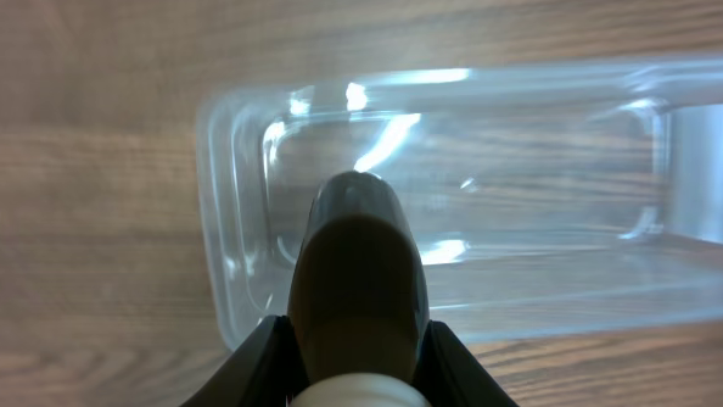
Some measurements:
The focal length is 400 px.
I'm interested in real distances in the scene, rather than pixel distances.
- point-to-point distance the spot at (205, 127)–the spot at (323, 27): 10.6 centimetres
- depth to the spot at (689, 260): 31.4 centimetres
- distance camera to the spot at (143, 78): 26.1 centimetres
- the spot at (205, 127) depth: 26.9 centimetres
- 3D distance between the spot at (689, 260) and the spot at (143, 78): 42.9 centimetres
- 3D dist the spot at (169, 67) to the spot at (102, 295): 16.9 centimetres
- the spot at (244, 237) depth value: 28.2 centimetres
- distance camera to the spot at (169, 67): 26.2 centimetres
